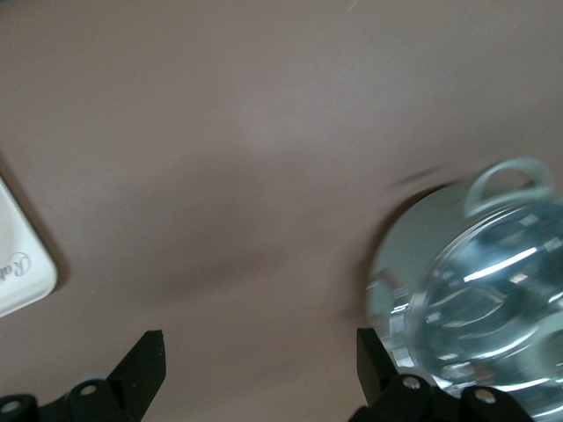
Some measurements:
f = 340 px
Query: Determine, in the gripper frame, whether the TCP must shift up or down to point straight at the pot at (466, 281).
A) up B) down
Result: B
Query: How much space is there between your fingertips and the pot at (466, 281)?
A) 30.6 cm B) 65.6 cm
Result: A
